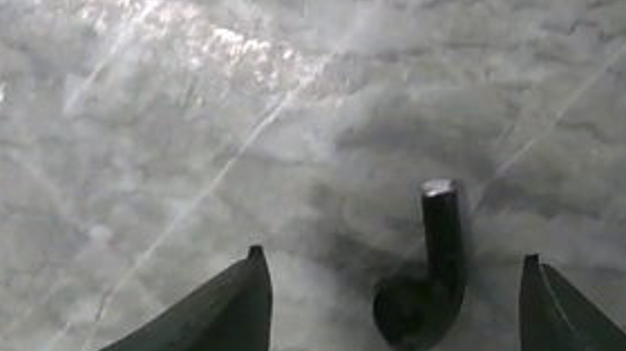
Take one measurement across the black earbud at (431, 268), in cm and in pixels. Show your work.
Real size ≈ 2.9 cm
Opposite edges: (395, 349), (462, 202)
Size in the image = √((462 − 395)² + (349 − 202)²) = 162 px
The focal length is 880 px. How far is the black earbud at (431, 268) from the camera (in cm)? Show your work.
Depth = focal length × real size ÷ size in the image = 880 × 2.9 ÷ 162 = 15.8 cm
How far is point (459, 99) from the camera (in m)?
0.15
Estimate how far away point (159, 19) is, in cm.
15.4
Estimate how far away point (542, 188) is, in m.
0.15
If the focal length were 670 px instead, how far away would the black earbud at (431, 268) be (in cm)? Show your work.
Depth = focal length × real size ÷ size in the image = 670 × 2.9 ÷ 162 = 12.0 cm
